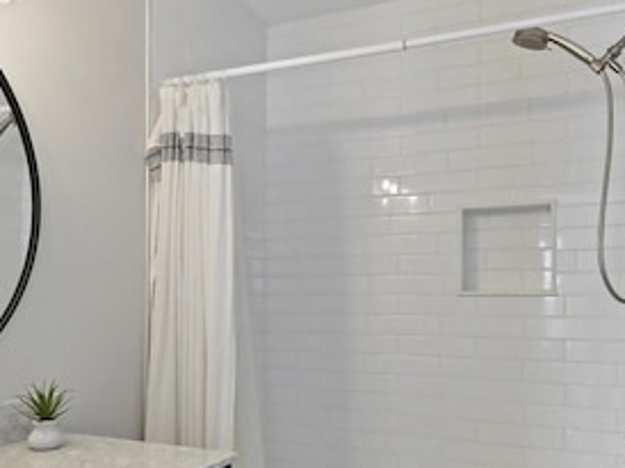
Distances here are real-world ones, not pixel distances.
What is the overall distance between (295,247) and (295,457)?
94 cm

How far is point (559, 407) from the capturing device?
2346mm

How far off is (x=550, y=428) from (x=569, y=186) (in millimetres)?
905

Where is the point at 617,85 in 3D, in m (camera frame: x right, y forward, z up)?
(1.08, 2.37, 0.51)

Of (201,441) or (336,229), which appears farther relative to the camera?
(336,229)

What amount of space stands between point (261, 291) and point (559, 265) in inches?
49.2

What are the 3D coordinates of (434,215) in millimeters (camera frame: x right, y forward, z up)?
(493, 2634, 60)

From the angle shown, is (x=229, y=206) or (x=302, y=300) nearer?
(x=229, y=206)

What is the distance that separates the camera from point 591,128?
2.42 meters

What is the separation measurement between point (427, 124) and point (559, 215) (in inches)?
25.4

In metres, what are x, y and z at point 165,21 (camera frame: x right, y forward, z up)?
(-0.52, 2.28, 0.73)

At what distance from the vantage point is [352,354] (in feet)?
8.88

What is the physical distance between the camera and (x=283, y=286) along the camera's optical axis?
2854 mm

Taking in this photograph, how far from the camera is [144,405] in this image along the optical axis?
2.02m

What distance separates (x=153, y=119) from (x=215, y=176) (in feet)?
1.00

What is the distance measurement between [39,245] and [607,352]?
1944 millimetres

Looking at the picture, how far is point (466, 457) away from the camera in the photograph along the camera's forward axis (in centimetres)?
247

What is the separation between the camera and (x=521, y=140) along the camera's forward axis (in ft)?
8.29

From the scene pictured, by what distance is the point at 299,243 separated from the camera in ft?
9.36

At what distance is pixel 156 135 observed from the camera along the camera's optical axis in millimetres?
2119

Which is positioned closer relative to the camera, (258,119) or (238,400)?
(238,400)
